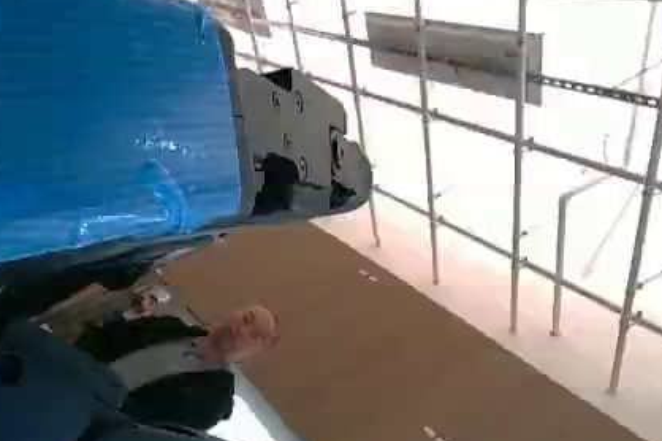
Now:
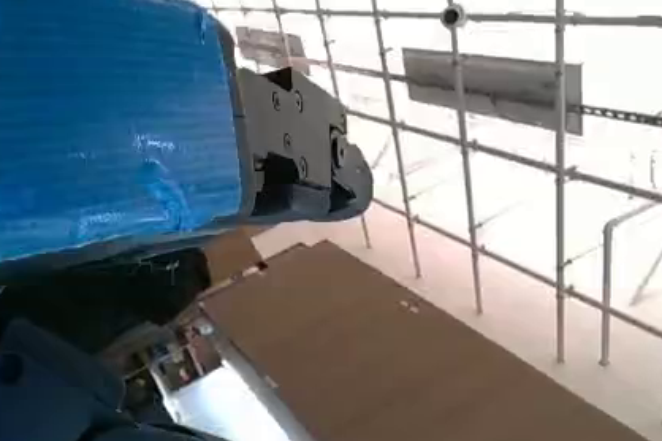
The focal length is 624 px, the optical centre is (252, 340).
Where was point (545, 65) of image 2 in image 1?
[508, 34]
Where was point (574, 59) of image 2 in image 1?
[535, 28]
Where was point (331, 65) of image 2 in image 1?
[293, 28]
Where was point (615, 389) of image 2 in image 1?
[564, 359]
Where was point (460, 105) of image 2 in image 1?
[422, 73]
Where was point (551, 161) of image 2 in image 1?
[510, 131]
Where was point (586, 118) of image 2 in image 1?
[545, 89]
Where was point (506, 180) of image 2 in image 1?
[465, 148]
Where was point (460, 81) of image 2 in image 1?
[422, 48]
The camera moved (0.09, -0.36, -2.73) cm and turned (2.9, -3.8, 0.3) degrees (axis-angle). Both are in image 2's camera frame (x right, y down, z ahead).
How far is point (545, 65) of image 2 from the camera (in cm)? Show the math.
Same point in image 1: (508, 34)
Lens distortion: small
Corrected for the turn = (508, 34) rotated by (-2.9, 3.8, -0.3) degrees = (549, 62)
Shift in x = 549 − 545 = 4 px, too small to triangulate
Depth by eye ≈ 252.7 cm
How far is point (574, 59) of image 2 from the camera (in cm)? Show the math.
Same point in image 1: (535, 28)
Lens distortion: small
Corrected for the turn = (535, 28) rotated by (-2.9, 3.8, -0.3) degrees = (577, 56)
Shift in x = 577 − 574 = 3 px, too small to triangulate
Depth by eye ≈ 245.4 cm
